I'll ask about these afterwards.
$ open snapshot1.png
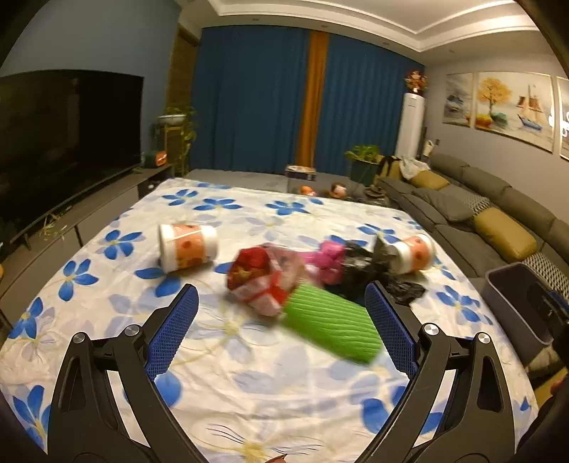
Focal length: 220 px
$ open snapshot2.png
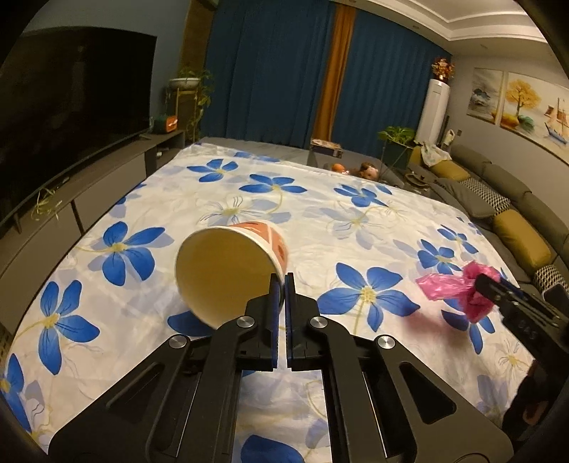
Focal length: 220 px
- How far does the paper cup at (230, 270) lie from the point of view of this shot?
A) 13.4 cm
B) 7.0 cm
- A
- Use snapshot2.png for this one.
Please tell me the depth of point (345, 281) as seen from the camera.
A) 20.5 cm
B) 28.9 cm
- A
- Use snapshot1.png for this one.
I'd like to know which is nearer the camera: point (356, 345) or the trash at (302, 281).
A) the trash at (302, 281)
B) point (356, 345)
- B
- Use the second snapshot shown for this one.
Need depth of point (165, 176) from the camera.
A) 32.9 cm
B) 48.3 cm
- A
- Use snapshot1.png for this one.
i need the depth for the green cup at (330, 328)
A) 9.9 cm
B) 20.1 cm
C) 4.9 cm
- B
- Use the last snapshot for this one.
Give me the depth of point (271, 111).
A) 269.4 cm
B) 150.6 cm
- A
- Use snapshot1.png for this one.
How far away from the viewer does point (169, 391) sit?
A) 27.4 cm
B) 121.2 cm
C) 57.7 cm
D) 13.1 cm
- D
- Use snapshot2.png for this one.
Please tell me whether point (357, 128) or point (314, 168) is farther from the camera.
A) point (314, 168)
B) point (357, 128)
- B
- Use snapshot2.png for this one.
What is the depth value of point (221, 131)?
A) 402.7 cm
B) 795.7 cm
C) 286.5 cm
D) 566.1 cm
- C
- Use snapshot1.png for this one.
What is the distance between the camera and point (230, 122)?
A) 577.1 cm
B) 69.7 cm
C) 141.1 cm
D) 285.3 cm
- D
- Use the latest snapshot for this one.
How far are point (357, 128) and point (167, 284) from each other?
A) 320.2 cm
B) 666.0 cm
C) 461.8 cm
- A
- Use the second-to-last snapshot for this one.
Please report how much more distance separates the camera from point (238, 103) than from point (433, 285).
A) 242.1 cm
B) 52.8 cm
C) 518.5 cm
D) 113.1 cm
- A
